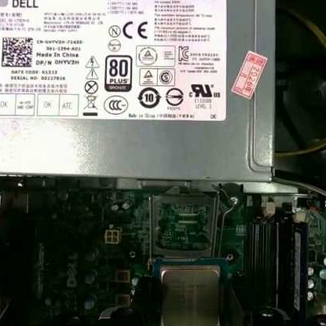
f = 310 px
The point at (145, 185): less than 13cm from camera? No
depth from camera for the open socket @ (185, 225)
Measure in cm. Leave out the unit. 23.9
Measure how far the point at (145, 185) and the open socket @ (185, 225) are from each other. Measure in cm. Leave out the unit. 4.3
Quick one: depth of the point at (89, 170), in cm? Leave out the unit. 10.2
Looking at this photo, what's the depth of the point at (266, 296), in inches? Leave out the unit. 9.0
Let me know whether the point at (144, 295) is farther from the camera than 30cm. No
